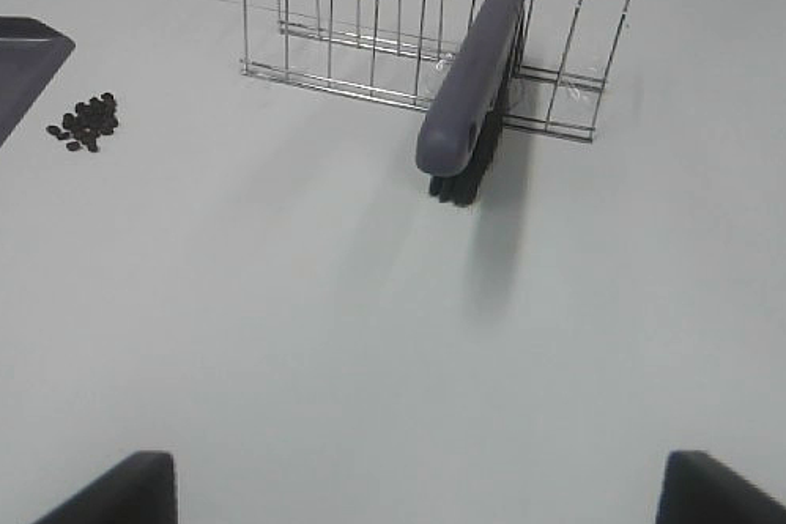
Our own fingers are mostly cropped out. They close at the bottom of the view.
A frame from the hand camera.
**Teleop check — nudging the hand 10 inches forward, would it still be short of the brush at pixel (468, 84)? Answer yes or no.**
Yes.

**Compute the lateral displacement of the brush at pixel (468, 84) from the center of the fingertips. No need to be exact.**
Laterally, the brush at pixel (468, 84) lies away from the gripper tips by 4 centimeters to the right.

